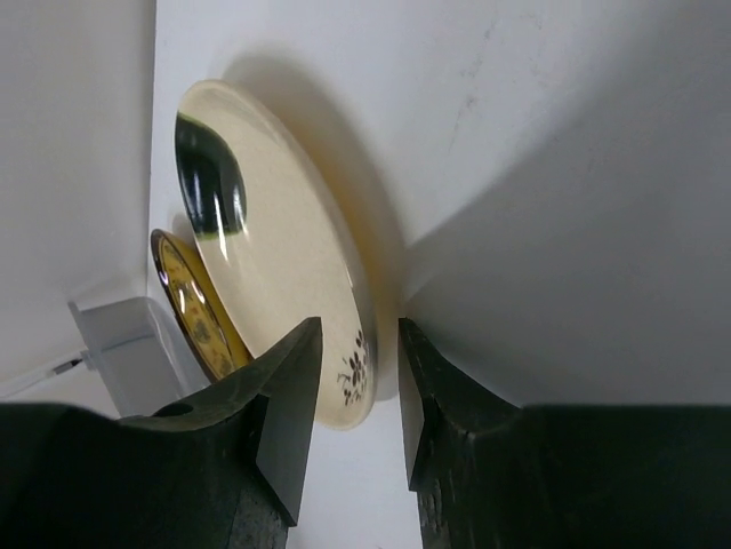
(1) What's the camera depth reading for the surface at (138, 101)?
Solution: 0.274 meters.
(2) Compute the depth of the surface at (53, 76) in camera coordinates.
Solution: 0.226 meters.
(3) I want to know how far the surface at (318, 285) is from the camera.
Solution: 0.176 meters.
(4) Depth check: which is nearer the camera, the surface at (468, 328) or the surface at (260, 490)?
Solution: The surface at (260, 490).
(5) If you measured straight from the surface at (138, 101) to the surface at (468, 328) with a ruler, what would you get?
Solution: 0.258 meters.
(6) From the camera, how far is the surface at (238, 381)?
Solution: 0.090 meters.
